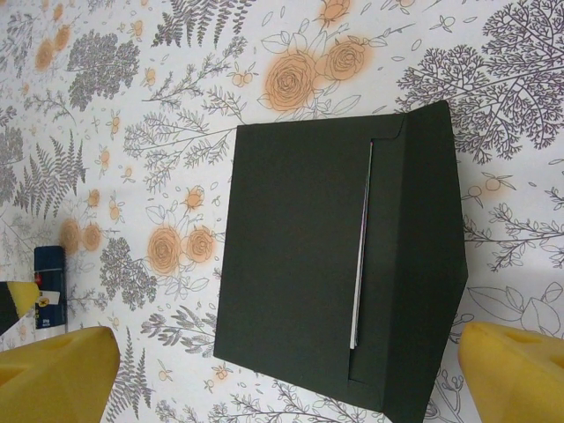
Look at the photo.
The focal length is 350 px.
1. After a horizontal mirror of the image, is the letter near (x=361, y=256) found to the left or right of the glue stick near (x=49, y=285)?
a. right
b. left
b
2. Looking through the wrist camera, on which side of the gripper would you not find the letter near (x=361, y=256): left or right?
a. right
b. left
b
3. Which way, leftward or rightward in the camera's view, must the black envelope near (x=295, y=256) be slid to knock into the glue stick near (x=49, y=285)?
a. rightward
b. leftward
b
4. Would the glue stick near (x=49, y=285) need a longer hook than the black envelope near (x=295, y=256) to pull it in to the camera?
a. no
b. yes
b
